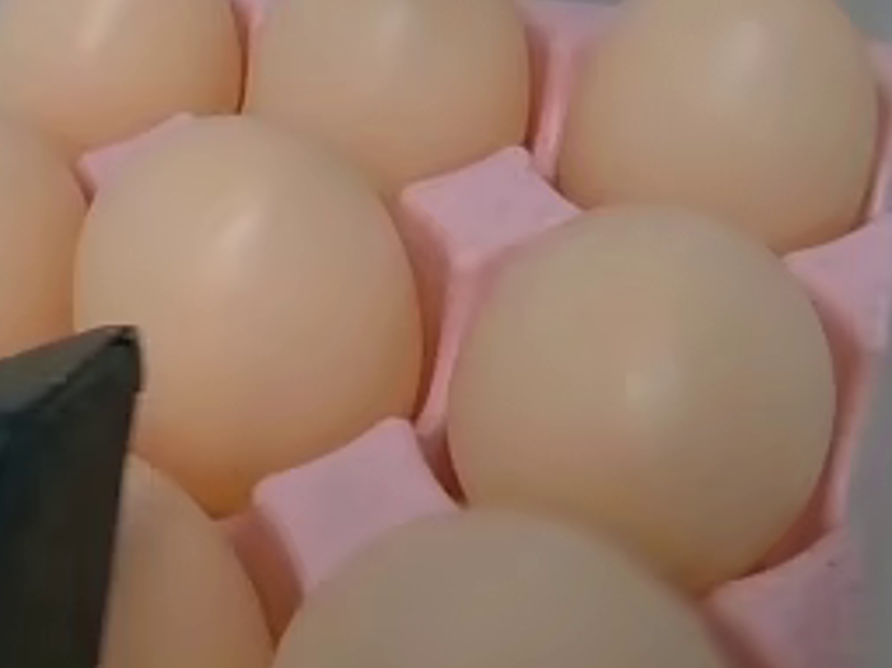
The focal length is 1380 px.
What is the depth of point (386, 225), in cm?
15.5
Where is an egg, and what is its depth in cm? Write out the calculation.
Location: (725, 99)
Edge pixels: (587, 59), (877, 126)
Apparent span = √((877 - 587)² + (126 - 59)²) = 298 px
Physical span ≈ 3.6 cm
Distance = focal length × physical span / apparent span = 1380 × 3.6 / 298 = 16.7 cm
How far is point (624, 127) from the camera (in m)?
0.16
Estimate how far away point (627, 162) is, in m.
0.16
